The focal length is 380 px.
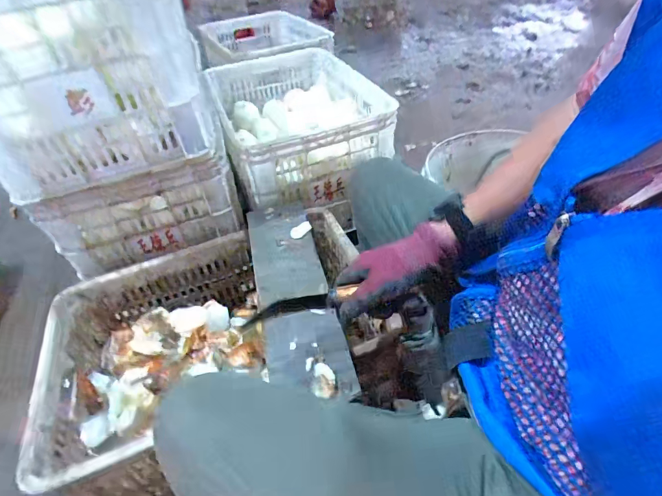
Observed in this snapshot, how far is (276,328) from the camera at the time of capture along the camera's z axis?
0.537 metres

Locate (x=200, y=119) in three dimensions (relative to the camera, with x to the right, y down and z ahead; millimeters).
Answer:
(-211, -208, 620)

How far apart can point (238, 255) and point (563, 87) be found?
1.818 metres

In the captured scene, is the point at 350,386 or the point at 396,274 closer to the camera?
the point at 396,274

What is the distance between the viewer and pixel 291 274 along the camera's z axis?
2.031ft

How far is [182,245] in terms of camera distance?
0.764m

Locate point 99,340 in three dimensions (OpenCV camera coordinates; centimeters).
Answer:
(-42.5, 17.0, 70.5)

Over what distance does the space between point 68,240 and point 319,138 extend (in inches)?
19.00

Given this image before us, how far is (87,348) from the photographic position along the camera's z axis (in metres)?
0.672

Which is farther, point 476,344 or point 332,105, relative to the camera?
point 332,105

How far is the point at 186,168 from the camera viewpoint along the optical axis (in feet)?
2.167

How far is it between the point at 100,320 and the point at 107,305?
0.047 meters

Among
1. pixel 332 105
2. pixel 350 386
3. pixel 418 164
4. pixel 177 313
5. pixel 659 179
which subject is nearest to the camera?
pixel 659 179

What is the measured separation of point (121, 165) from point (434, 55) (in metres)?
2.335

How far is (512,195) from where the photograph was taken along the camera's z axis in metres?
0.401

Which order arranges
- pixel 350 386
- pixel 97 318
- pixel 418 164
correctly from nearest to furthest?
1. pixel 350 386
2. pixel 97 318
3. pixel 418 164

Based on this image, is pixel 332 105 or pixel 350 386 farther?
pixel 332 105

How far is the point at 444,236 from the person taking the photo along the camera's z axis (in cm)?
40.5

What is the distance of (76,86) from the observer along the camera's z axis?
20.86 inches

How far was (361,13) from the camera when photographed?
2.209 meters

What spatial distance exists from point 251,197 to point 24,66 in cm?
38.7

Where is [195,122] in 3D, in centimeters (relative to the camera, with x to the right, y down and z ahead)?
(-21.6, -20.2, 61.5)

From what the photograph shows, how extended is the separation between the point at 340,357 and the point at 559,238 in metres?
0.347
